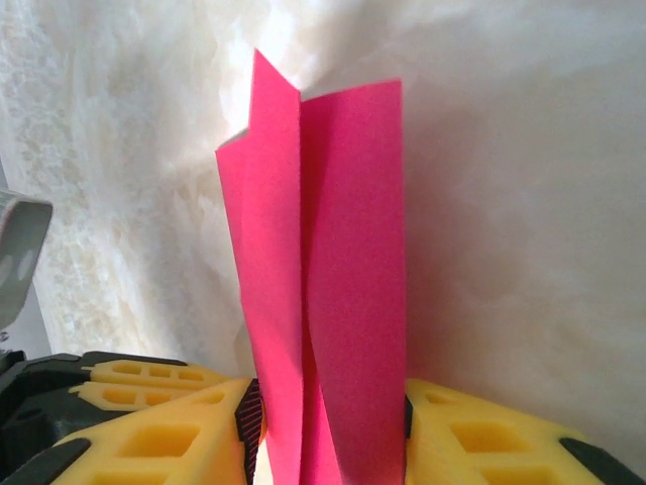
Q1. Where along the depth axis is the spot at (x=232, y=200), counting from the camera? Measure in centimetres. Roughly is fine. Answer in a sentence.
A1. Relative to the camera, the spot at (x=232, y=200) sits at a depth of 14 cm.

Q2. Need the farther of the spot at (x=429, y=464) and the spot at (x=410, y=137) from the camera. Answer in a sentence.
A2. Looking at the spot at (x=429, y=464) and the spot at (x=410, y=137), the one further back is the spot at (x=410, y=137).

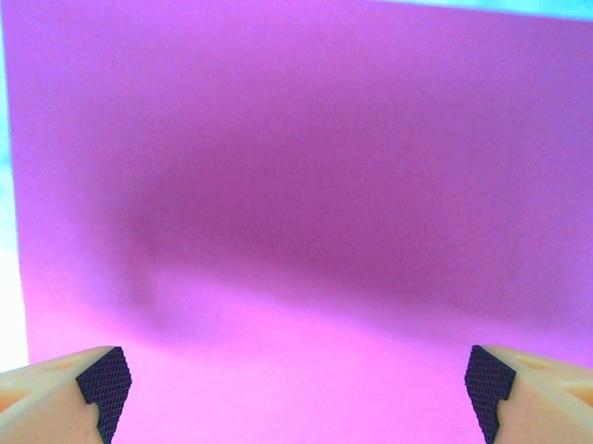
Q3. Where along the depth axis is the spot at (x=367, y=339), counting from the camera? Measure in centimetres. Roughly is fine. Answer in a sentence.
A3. Relative to the camera, the spot at (x=367, y=339) sits at a depth of 11 cm.

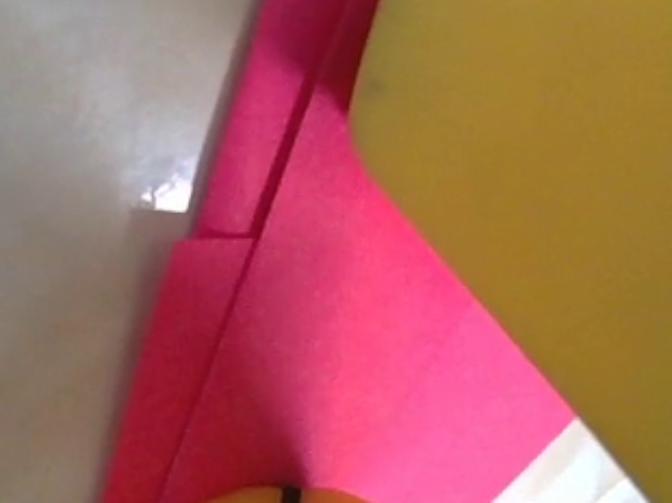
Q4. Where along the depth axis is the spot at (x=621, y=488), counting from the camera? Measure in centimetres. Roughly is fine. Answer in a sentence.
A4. Relative to the camera, the spot at (x=621, y=488) sits at a depth of 15 cm.

